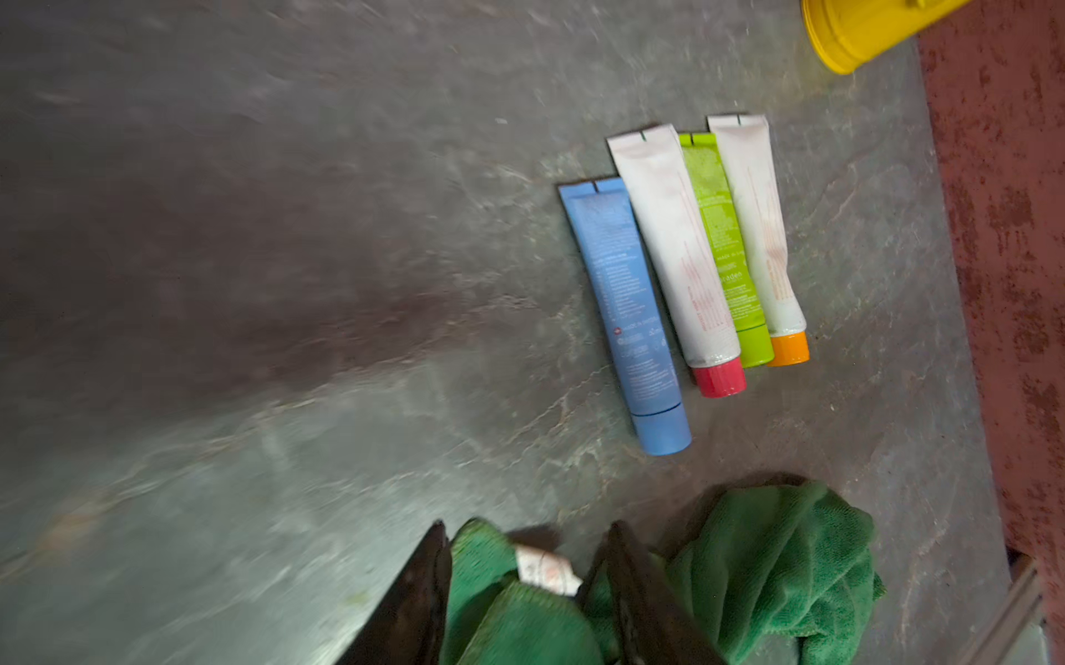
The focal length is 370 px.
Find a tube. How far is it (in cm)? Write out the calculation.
Pixel: (597, 201)
Opposite edges: (590, 182), (675, 452)
Size in the image = sqrt((675 - 590)**2 + (452 - 182)**2) = 283 px
Actual size ~ 15.2 cm
Depth = focal length * actual size / size in the image = 370 * 15.2 / 283 = 19.9 cm
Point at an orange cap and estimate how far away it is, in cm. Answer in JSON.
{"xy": [789, 347], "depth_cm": 25.2}
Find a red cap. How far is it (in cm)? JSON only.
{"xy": [719, 379], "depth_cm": 22.6}
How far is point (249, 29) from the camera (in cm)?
15.9
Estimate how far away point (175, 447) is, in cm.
14.1
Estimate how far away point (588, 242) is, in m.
0.208
